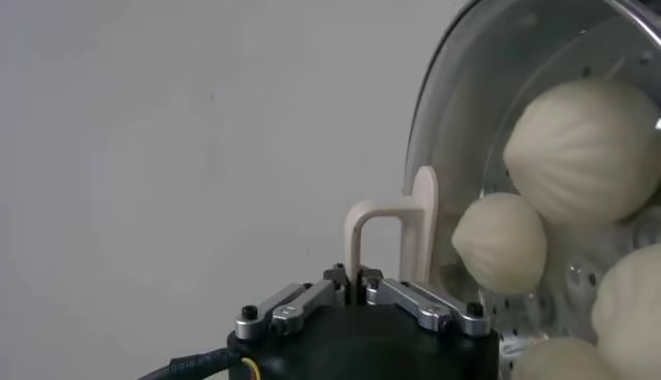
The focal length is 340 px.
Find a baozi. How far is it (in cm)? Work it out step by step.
Location: (499, 238)
Edges: (479, 201), (530, 290)
Span in pixels = sqrt((530 - 479)^2 + (290 - 201)^2) = 103 px
Real span ≈ 7.1 cm
Distance = focal length * real span / span in pixels = 340 * 7.1 / 103 = 23.4 cm
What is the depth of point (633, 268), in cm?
13.2
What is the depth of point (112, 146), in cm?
47.9
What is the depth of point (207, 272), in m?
0.510
